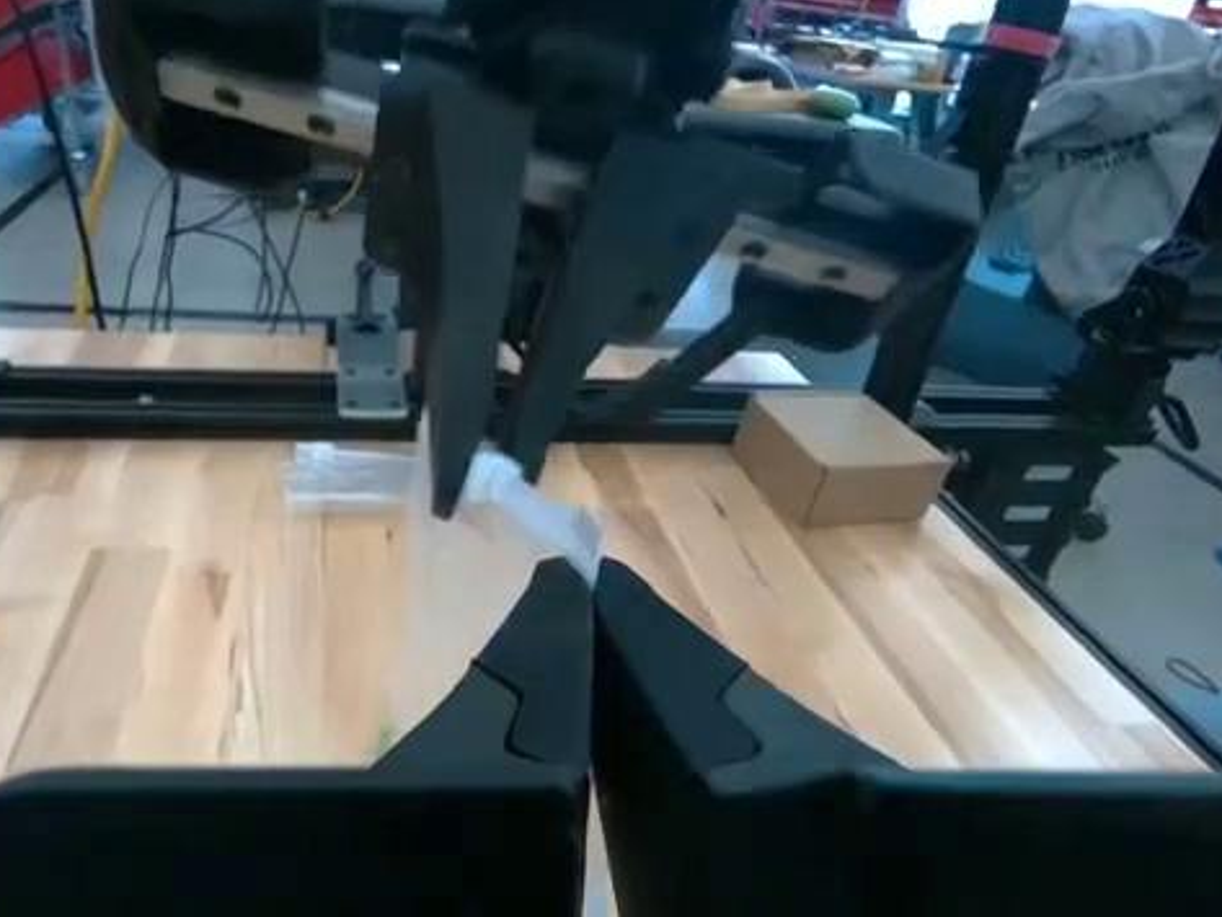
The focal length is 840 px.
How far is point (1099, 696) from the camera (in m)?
0.468
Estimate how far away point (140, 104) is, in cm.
18.1
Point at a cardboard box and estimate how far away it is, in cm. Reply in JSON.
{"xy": [840, 466], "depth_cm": 56.4}
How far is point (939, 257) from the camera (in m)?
0.185
